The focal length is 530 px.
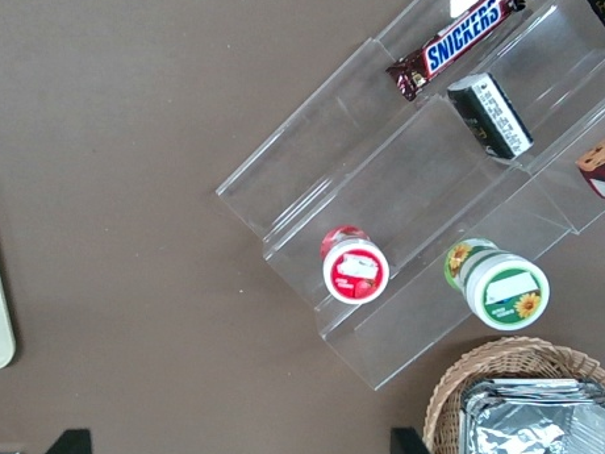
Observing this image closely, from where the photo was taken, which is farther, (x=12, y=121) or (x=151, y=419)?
(x=151, y=419)

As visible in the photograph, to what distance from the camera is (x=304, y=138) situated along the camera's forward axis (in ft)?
1.851

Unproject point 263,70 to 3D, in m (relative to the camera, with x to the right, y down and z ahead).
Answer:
(-0.041, -0.163, 0.551)

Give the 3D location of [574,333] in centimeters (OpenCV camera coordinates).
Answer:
(31.4, 12.4, 61.9)

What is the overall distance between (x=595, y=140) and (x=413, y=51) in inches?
7.71

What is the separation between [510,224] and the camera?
0.516 metres

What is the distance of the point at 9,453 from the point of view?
64.6cm

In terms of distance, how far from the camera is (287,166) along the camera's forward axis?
0.571m

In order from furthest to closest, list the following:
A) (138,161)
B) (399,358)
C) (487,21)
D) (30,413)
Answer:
1. (30,413)
2. (138,161)
3. (399,358)
4. (487,21)

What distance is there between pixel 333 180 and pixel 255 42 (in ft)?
0.536

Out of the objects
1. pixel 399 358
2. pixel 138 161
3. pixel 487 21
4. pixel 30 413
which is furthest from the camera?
pixel 30 413

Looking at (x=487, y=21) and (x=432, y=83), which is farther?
(x=432, y=83)

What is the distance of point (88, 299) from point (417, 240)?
386 millimetres

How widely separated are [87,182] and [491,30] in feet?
1.418

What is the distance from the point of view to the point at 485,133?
45.1cm

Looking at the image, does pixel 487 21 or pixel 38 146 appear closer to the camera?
pixel 487 21

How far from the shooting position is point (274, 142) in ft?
1.847

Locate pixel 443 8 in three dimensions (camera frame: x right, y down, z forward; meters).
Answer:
(0.140, -0.216, 0.540)

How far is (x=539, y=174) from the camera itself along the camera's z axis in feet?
1.658

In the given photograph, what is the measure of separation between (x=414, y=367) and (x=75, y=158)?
0.460 metres

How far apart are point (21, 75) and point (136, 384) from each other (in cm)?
37.4

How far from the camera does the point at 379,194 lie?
0.578 m

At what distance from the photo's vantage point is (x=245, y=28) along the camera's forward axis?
54.2 centimetres
